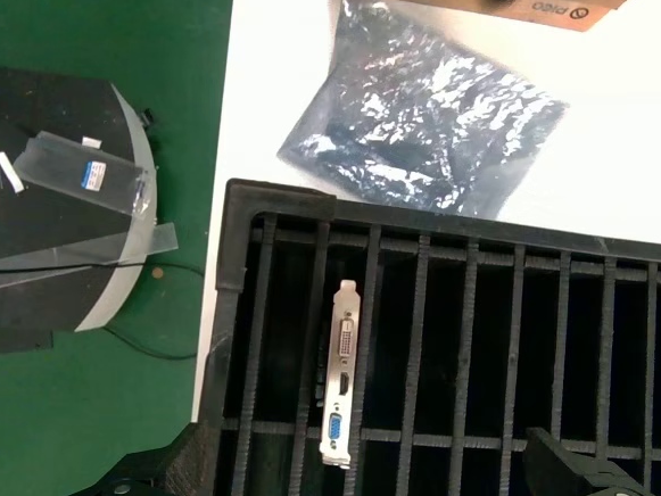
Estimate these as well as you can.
Measure how much further back the surface at (14,345) is relative to the surface at (598,275). Report lengths in cm. Number only. Answer: 68.8
How far does the surface at (167,33) sit from the surface at (323,175)? Report lengths in cm. Number only. Answer: 93.7
What is the depth value of the surface at (593,123)? Report lengths in cm. Number only. Answer: 50.3
Say the depth of the surface at (253,251). Report lengths in cm. Number only. Answer: 31.2
Which is closer to where the photo was taken from, the surface at (323,175) or the surface at (167,33)? Answer: surface at (323,175)
